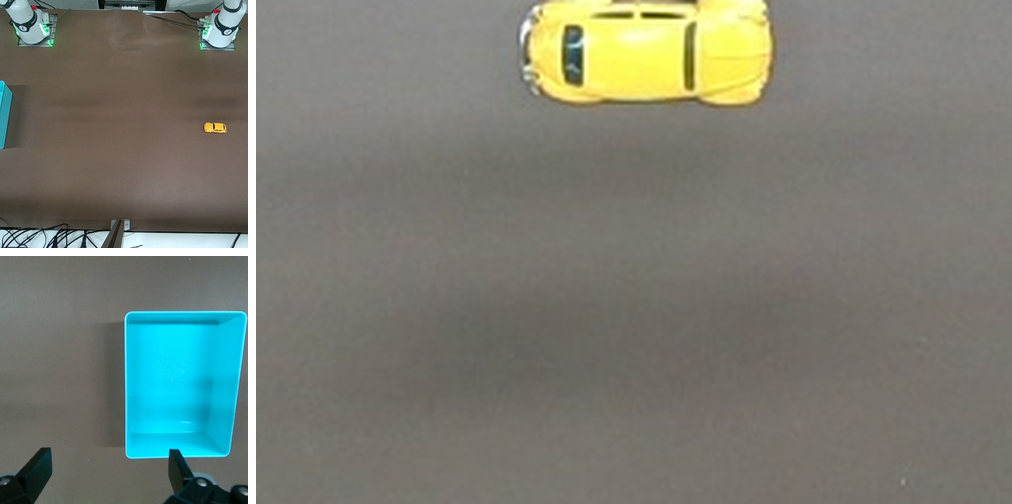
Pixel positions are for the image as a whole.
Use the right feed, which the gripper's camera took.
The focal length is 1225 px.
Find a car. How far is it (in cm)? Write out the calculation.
Pixel: (644, 49)
Opposite edges: (522, 50), (774, 50)
Apparent size = 774 - 522 = 252 px
True size: about 11.0 cm
Distance from the camera = focal length * true size / apparent size = 1225 * 11.0 / 252 = 53.5 cm
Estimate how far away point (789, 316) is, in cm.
57.8
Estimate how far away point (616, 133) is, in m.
0.559
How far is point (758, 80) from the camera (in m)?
0.538
